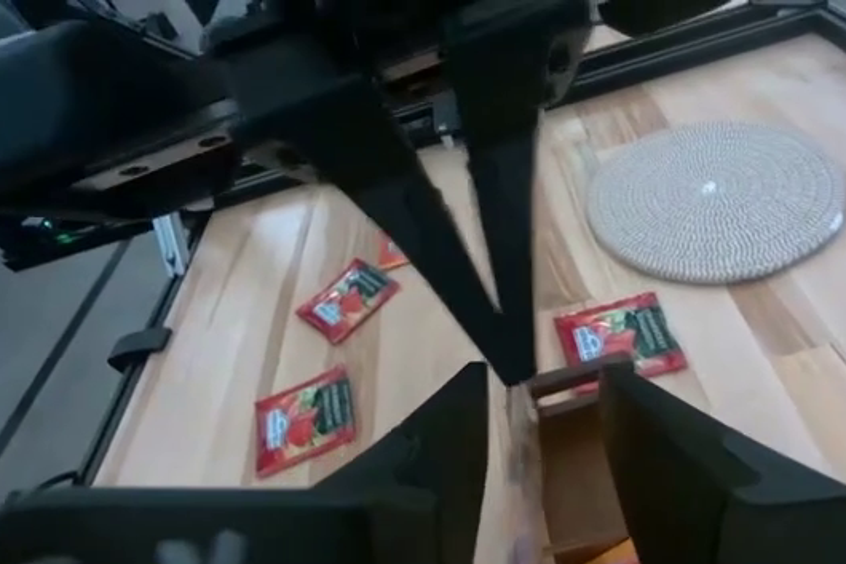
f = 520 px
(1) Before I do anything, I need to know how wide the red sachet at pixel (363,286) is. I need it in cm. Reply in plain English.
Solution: Edge to edge, the red sachet at pixel (363,286) spans 7.2 cm.
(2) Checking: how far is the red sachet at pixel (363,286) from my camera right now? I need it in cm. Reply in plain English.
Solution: Seen from the camera, the red sachet at pixel (363,286) lies at a depth of 45.9 cm.
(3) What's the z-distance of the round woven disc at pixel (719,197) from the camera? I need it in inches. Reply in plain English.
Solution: The round woven disc at pixel (719,197) has a depth from the camera of 16.2 in.
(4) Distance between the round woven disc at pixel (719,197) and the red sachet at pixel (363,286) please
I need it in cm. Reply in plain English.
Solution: The estimated distance from the red sachet at pixel (363,286) to the round woven disc at pixel (719,197) is 30.7 cm.
